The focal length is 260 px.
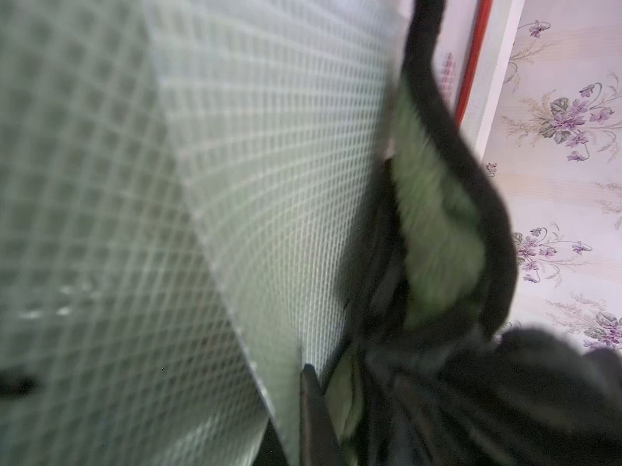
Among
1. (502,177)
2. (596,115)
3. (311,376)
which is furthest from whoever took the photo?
(502,177)

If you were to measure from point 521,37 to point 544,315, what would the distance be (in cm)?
52.7

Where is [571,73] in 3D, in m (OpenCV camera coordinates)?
(0.444, -0.256, 0.458)

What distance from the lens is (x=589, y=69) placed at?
445 mm

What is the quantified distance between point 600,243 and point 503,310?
2.037ft

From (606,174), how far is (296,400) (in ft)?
2.17

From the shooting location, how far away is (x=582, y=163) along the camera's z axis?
18.99 inches

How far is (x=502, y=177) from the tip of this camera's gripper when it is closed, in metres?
0.63

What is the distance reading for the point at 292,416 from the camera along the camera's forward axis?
0.07 meters

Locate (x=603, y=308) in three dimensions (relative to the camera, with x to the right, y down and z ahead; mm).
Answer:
(565, 137, 528)

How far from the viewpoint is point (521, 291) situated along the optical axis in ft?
1.98

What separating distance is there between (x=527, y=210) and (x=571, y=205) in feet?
0.21

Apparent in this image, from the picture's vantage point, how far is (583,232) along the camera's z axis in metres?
0.51

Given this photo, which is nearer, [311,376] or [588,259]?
[311,376]

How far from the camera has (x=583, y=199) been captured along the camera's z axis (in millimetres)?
496

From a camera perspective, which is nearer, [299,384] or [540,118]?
[299,384]

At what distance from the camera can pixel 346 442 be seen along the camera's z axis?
4.81 inches

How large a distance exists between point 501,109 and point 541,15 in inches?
5.55

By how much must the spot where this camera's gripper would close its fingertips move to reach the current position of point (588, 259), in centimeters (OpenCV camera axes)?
(53.2, -0.3, 42.3)

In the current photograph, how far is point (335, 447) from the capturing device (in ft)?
0.20

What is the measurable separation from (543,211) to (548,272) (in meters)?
0.13

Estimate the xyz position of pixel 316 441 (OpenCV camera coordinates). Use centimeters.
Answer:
(0.1, 4.6, 6.2)

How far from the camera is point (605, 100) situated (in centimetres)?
44.6

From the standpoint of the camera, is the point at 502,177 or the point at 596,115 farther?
the point at 502,177

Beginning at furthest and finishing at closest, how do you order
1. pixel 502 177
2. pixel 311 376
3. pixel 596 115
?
pixel 502 177, pixel 596 115, pixel 311 376
